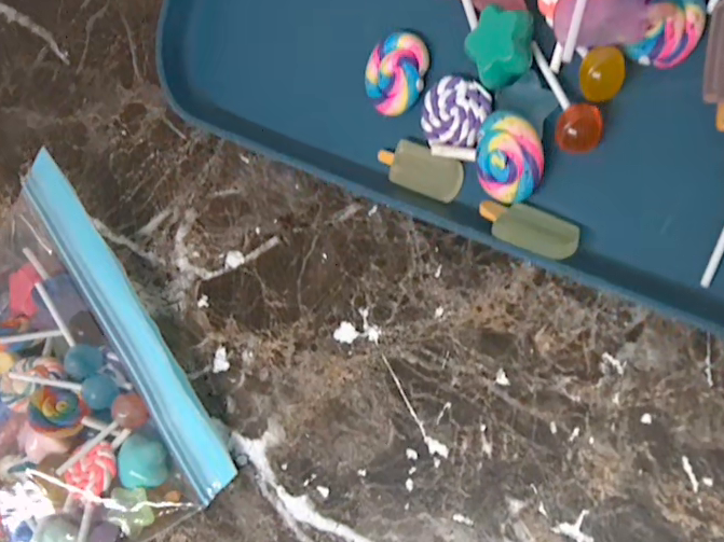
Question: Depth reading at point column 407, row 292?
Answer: 26.8 cm.

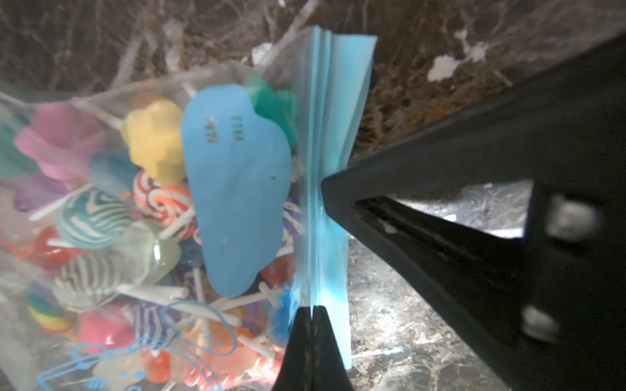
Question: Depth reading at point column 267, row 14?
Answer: 7.3 cm.

